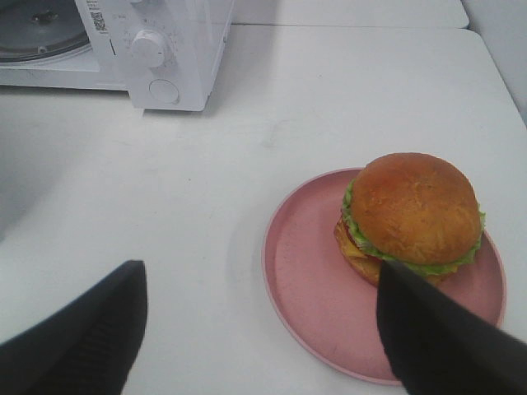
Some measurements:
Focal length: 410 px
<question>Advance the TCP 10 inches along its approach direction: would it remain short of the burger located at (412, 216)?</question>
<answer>no</answer>
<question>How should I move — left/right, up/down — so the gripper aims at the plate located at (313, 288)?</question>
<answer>1.9 inches to the right, 6.0 inches down</answer>
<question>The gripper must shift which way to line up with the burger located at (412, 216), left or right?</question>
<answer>right</answer>
